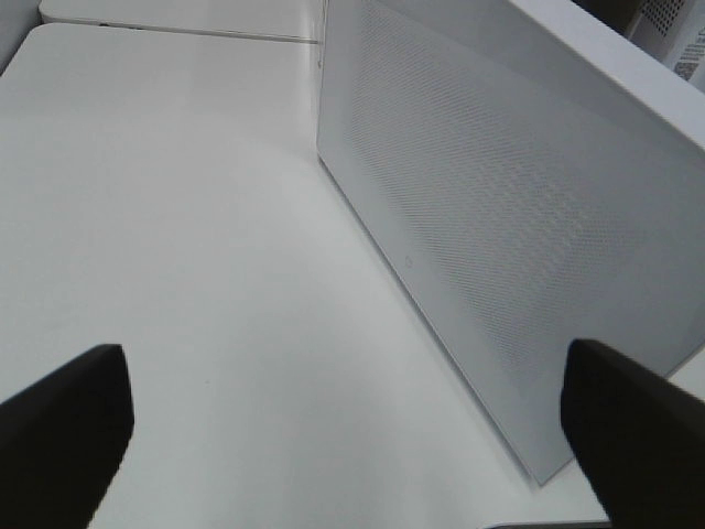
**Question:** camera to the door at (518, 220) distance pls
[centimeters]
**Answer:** 28.8 centimeters

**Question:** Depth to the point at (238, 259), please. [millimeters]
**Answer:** 446 millimeters

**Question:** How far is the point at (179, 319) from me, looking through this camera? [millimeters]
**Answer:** 405 millimeters

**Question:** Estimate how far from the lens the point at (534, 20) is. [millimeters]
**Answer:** 240 millimeters

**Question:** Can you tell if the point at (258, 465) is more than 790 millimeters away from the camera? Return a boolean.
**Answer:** false

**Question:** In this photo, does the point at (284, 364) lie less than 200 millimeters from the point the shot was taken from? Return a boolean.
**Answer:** false

